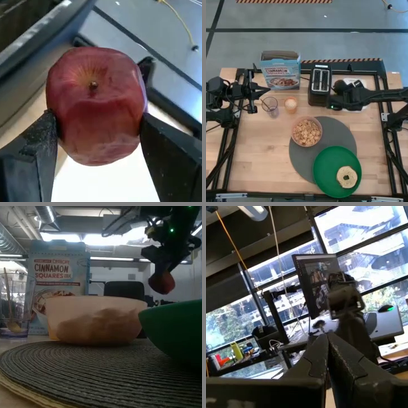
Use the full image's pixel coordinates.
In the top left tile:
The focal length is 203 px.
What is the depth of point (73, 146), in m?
0.099
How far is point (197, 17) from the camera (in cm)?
251.5
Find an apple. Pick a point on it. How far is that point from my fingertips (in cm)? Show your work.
Where the fingertips would meet: pixel (106, 124), depth ≈ 10.9 cm
Apple: pixel (95, 105), depth ≈ 9.2 cm
Forward = object depth - fingertip depth = 9.2 - 10.9 = -1.7 cm
Right of the fingertips ≈ -0.7 cm
Down from the fingertips ≈ -1.1 cm
Straight-line distance = √(forward² + right² + down²) = √((-1.7)² + (-0.7)² + (-1.1)²) = 2.1 cm
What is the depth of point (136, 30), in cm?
188.8
